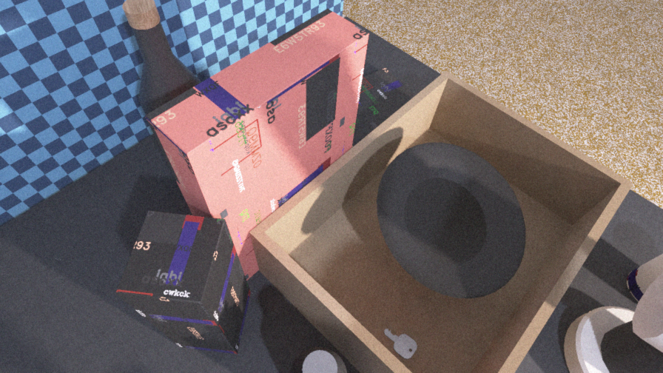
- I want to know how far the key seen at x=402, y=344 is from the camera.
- 516 mm
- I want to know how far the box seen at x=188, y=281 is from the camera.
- 340 mm
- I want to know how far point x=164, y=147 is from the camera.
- 347 mm
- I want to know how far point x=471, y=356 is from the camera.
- 516 mm
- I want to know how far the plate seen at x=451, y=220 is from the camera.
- 521 mm
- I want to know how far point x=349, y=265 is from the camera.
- 574 mm
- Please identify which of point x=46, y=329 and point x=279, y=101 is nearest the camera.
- Point x=279, y=101
